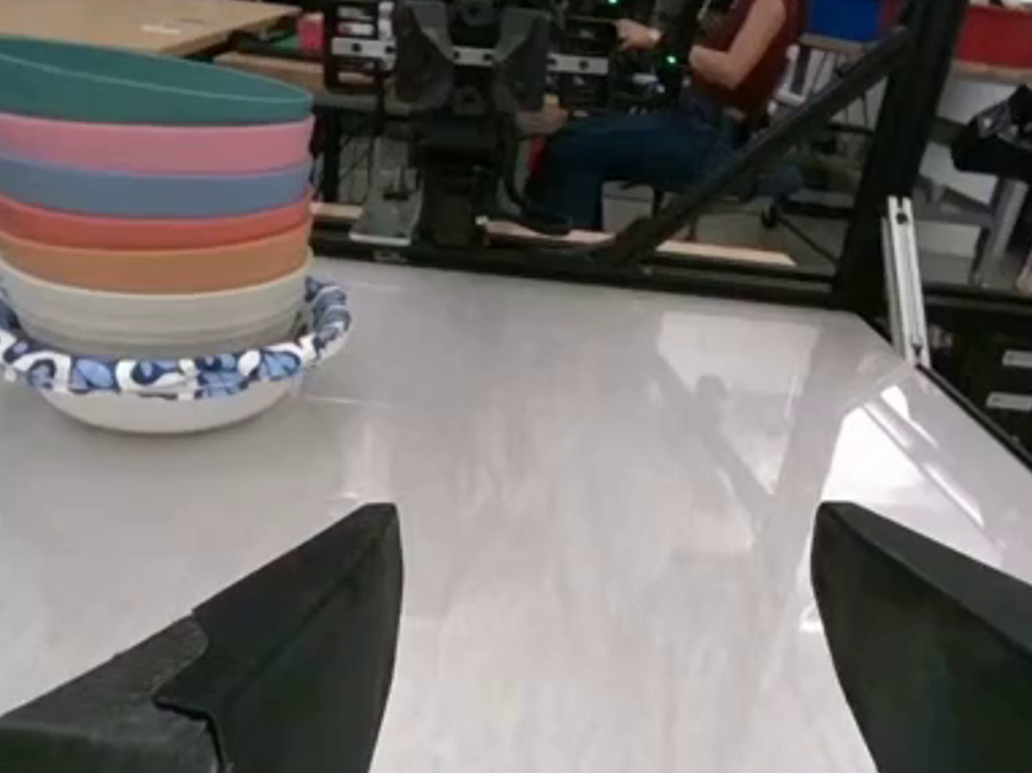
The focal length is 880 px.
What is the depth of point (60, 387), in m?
0.412
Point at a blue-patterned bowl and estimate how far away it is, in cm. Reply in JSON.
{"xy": [190, 395], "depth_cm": 42.5}
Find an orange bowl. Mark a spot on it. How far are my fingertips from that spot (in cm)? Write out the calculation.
Where the fingertips would meet: pixel (609, 548), depth ≈ 11.0 cm
Orange bowl: pixel (228, 266), depth ≈ 42.2 cm
Ahead = object depth - fingertip depth = 42.2 - 11.0 = 31.2 cm
Right of the fingertips ≈ -15.5 cm
Down from the fingertips ≈ -8.2 cm
Total distance = √(ahead² + right² + down²) = √(31.2² + (-15.5)² + (-8.2)²) = 35.8 cm
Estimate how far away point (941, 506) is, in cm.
53.0
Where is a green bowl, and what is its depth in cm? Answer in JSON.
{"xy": [52, 79], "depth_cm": 36.9}
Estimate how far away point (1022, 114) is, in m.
0.953
